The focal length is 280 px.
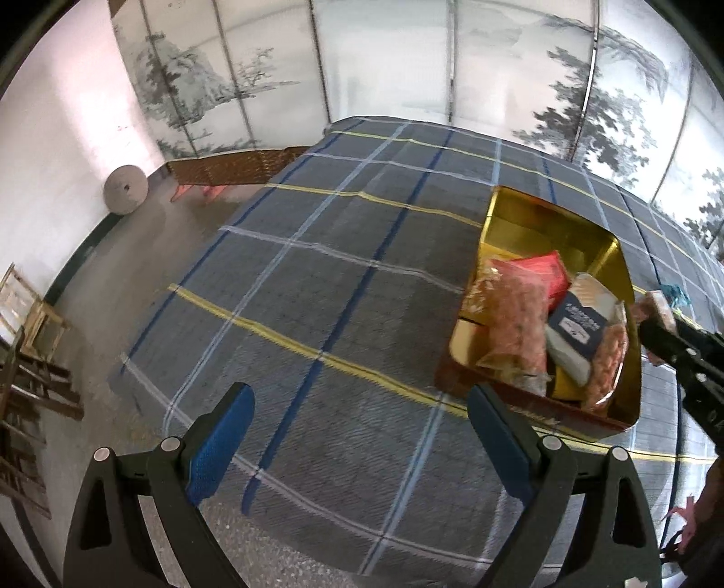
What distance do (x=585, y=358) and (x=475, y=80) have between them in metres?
1.006

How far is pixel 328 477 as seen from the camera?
0.169m

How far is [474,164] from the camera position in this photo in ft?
1.296

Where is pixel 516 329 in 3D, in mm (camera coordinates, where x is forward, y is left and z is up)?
(166, -104, -15)

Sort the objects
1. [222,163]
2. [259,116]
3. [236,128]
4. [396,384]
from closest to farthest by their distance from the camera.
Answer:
[396,384] → [259,116] → [236,128] → [222,163]

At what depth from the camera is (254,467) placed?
17.4 centimetres

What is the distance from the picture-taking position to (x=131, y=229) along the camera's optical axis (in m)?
1.630

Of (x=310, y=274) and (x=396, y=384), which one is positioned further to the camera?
(x=310, y=274)

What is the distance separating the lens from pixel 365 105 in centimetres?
89.7

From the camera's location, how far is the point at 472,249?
281 mm

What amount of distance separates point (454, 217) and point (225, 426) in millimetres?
321

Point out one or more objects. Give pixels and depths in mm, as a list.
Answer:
- bench [317,290]: 265 mm

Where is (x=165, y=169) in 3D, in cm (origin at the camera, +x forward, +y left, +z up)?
(205.4, 198.8, 140.2)

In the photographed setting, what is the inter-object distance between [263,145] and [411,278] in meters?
1.380

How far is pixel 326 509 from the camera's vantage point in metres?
0.154

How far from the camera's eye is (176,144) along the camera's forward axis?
1326 mm

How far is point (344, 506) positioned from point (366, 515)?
0.017m

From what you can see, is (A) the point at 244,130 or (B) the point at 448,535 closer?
(B) the point at 448,535
